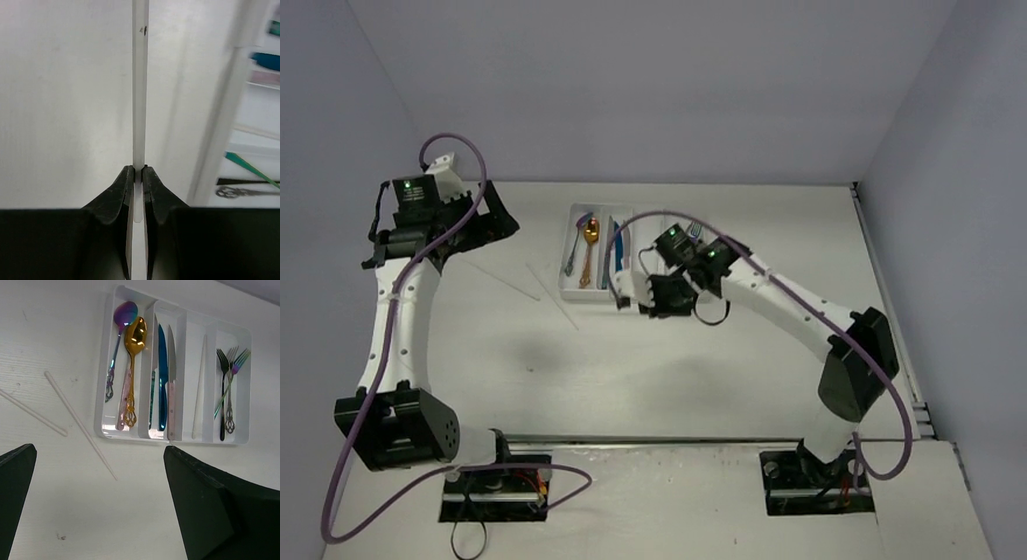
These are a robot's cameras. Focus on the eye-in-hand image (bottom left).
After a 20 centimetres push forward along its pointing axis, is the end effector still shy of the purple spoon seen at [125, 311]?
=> yes
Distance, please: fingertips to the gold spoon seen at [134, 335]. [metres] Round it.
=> about 0.32 metres
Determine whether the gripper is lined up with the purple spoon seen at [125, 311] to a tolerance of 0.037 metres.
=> no
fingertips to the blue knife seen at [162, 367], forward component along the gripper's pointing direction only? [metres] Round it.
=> about 0.30 metres
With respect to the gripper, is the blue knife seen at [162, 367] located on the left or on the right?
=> right
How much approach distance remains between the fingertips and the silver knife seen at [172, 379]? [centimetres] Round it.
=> about 28 centimetres
